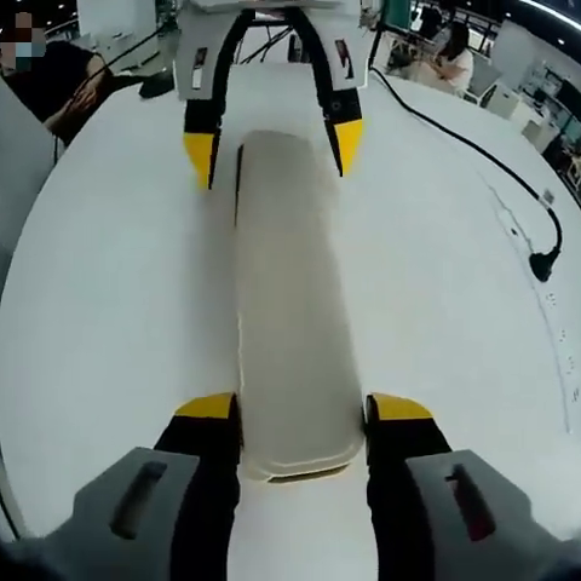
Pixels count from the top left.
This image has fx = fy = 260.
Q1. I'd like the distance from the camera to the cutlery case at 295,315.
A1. roughly 120 millimeters

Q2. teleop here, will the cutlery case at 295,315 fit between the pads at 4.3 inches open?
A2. yes

